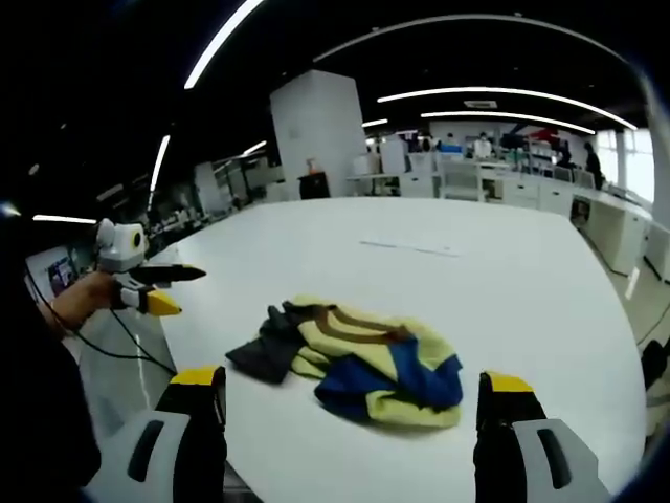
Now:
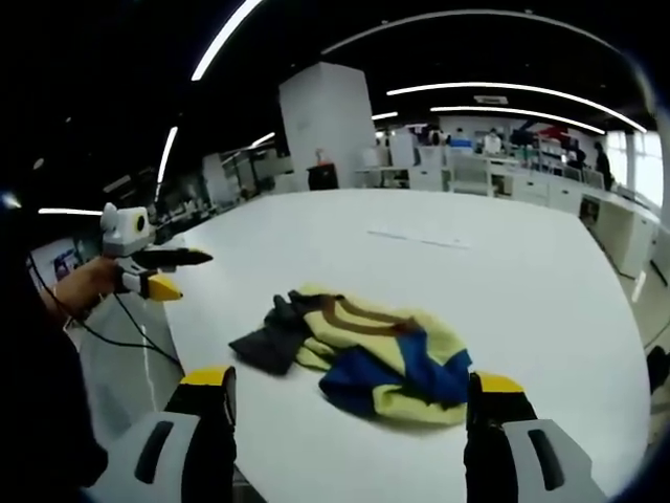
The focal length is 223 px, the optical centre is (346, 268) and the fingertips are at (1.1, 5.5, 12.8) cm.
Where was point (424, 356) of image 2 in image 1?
[416, 362]
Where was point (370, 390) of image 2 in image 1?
[363, 396]
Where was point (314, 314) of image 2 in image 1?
[308, 324]
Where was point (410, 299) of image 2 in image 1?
[402, 307]
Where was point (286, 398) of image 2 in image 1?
[282, 405]
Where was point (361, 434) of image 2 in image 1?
[355, 438]
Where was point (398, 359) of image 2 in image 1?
[390, 366]
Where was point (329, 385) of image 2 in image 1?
[323, 392]
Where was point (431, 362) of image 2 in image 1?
[423, 367]
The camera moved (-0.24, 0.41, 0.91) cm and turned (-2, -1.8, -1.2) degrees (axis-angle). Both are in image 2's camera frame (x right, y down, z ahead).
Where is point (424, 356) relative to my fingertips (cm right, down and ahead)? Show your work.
Same point in image 1: (416, 362)
Lens distortion: small
Corrected for the turn = (416, 362) rotated by (2, 1.8, 1.2) degrees = (421, 355)
Shift in x = 421 - 424 = -3 px, too small to triangulate
Depth by eye ≈ 21.4 cm
Right of the camera ≈ 8.3 cm
Down from the camera ≈ 9.3 cm
From the fingertips = (right, down, depth) - fingertips = (8.3, 9.3, 21.4) - (1.1, 5.5, 12.8) = (7.2, 3.8, 8.6) cm
Between the fingers? no
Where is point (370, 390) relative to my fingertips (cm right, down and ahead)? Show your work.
Same point in image 1: (363, 396)
Lens distortion: too large to triangulate
Depth by eye ≈ 20.5 cm
Right of the camera ≈ 2.4 cm
Down from the camera ≈ 12.6 cm
From the fingertips = (right, down, depth) - fingertips = (2.4, 12.6, 20.5) - (1.1, 5.5, 12.8) = (1.3, 7.1, 7.7) cm
Between the fingers? no
